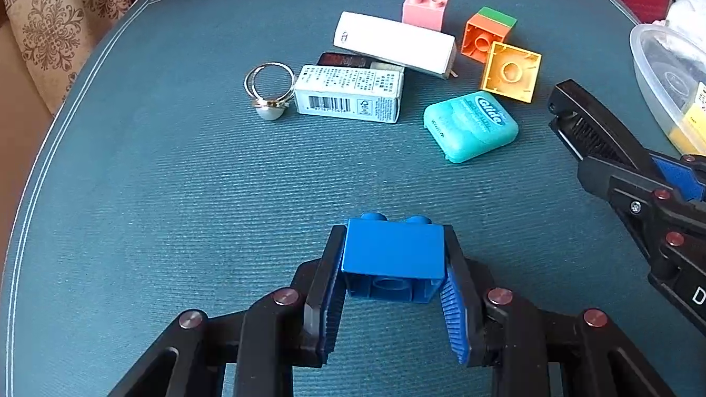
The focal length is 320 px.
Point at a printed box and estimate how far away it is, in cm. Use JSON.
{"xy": [348, 93], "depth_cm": 18.6}
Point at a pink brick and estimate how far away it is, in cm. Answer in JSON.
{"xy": [426, 7], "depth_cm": 22.8}
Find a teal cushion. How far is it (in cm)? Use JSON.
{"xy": [158, 196], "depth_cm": 16.1}
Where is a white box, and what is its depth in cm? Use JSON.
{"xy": [395, 49], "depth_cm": 19.6}
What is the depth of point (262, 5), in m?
0.312
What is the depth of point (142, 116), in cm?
20.4
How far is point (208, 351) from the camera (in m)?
0.058
